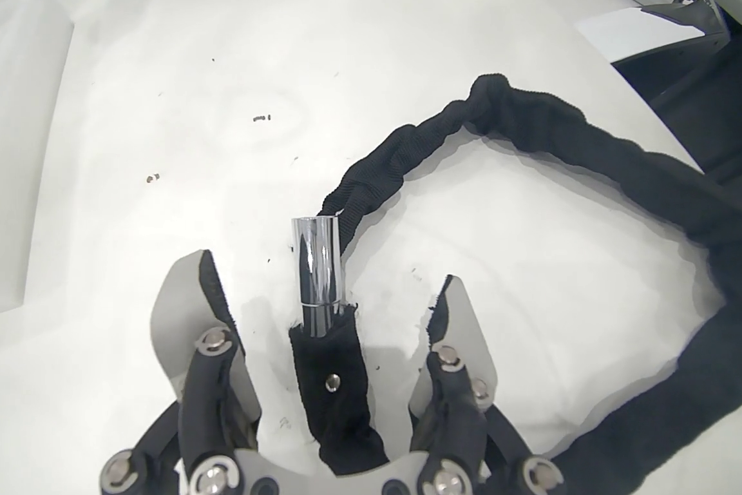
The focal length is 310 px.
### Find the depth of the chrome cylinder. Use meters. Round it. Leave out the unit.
0.12

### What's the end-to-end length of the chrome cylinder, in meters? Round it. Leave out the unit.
0.05

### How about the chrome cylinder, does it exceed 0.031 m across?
No

